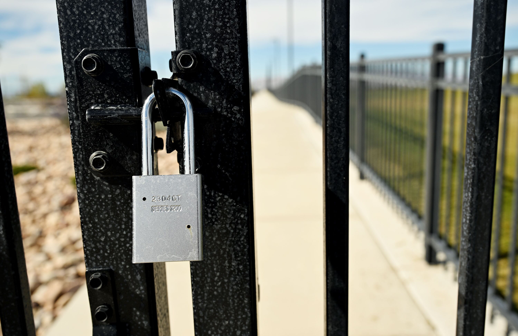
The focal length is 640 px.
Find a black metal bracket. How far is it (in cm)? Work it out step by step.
Position in the image: (109, 92)
Opposite edges: (111, 177), (113, 47)
Size in the image = sqrt((113 - 111)^2 + (177 - 47)^2) = 130 px
Physical size: about 8.6 cm
Depth = focal length * physical size / size in the image = 640 * 8.6 / 130 = 42.3 cm
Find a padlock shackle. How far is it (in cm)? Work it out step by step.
Position in the image: (149, 133)
Opposite edges: (151, 175), (168, 87)
Size in the image = sqrt((168 - 151)^2 + (175 - 87)^2) = 90 px
Physical size: about 5.7 cm
Depth = focal length * physical size / size in the image = 640 * 5.7 / 90 = 40.5 cm
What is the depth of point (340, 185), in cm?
44.6
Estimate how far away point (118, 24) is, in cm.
42.0
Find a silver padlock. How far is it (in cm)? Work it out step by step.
Position in the image: (167, 200)
Opposite edges: (168, 88), (168, 261)
Size in the image = 261 - 88 = 173 px
Physical size: about 10.8 cm
Depth = focal length * physical size / size in the image = 640 * 10.8 / 173 = 40.0 cm
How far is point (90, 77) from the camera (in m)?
0.423
